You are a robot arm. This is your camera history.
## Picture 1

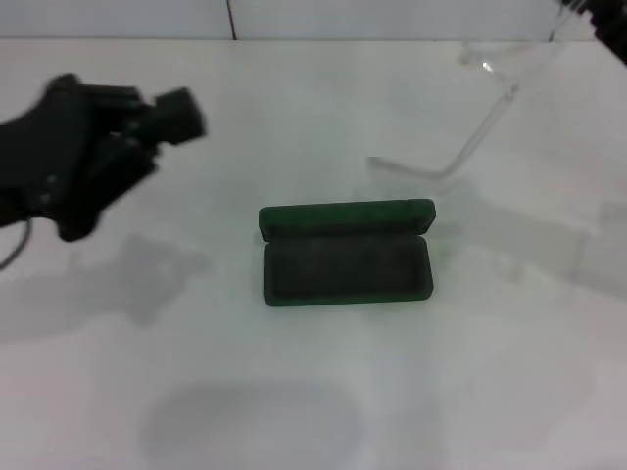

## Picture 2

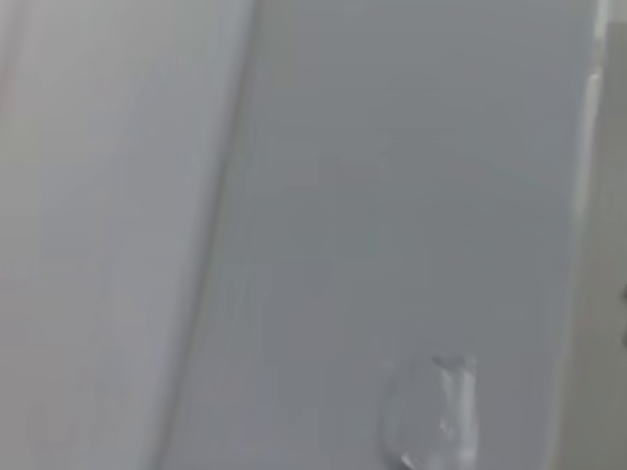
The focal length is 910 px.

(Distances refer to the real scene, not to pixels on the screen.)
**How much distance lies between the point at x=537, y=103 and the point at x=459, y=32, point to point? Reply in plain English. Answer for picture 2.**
I get 12.0 cm.

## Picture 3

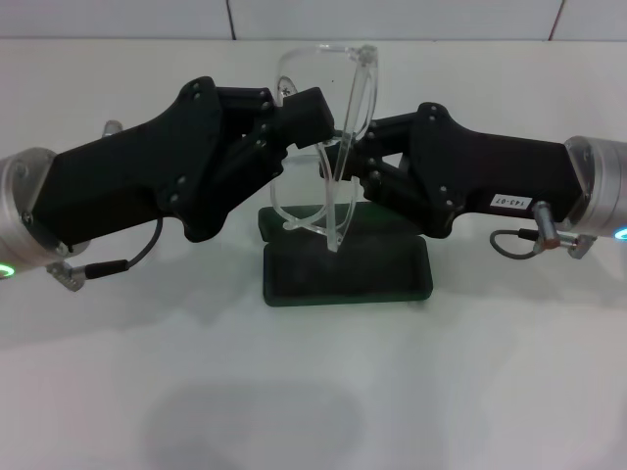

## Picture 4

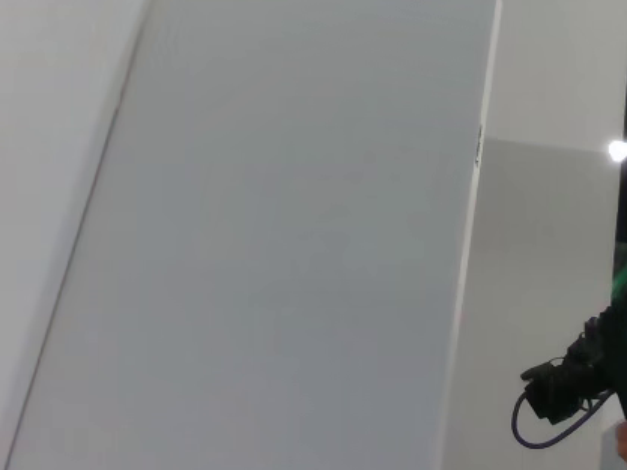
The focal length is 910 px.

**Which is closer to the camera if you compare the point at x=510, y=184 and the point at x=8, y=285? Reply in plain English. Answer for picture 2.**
The point at x=8, y=285 is nearer.

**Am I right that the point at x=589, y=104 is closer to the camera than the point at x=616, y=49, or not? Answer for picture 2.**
Yes.

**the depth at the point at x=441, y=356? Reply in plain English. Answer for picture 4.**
Its depth is about 86.5 cm.

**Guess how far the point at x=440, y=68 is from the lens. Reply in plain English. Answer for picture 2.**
That's 98.9 cm.

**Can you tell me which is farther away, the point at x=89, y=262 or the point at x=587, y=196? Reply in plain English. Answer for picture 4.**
The point at x=587, y=196 sits farther back.

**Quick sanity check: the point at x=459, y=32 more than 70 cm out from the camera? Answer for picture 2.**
Yes.

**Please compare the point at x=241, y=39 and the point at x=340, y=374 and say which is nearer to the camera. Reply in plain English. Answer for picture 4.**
The point at x=340, y=374 is the nearer one.

